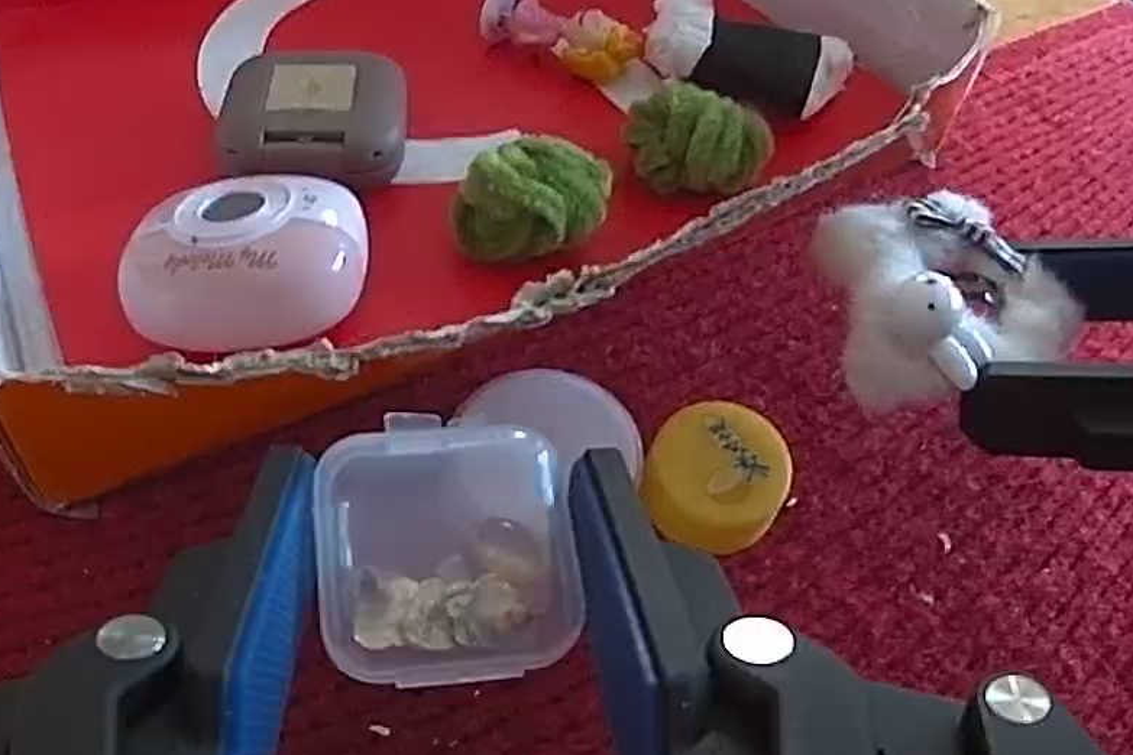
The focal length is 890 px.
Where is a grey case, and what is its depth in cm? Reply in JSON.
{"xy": [308, 116], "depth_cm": 20.9}
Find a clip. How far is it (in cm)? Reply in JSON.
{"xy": [935, 294], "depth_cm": 14.3}
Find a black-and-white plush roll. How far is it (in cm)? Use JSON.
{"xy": [751, 58], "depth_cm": 23.4}
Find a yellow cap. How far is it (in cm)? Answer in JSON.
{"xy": [718, 478], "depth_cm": 15.6}
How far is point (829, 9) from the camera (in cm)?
26.9
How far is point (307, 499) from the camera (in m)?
0.107
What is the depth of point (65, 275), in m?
0.194
